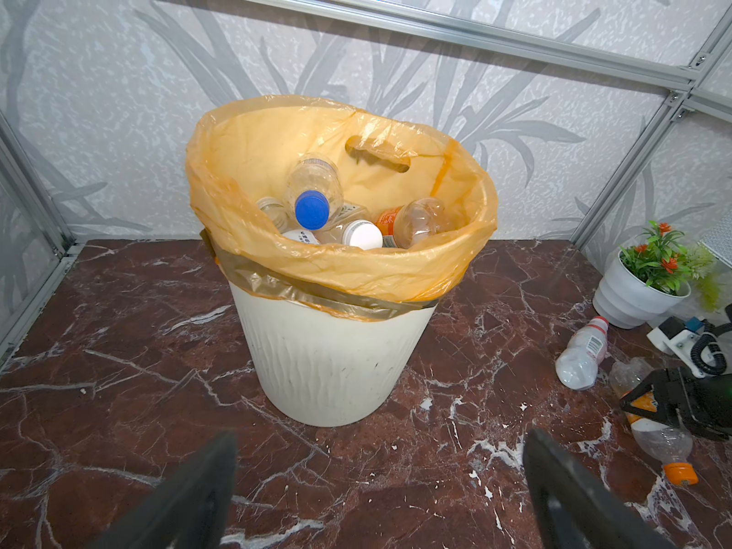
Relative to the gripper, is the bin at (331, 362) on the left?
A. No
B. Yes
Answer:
B
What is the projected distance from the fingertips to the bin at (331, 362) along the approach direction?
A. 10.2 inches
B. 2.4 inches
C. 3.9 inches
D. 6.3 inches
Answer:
D
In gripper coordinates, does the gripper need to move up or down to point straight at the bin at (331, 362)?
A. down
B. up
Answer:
A
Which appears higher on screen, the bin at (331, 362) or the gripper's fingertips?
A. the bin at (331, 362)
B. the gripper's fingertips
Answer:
A
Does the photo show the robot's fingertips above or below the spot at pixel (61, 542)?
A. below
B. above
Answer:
B
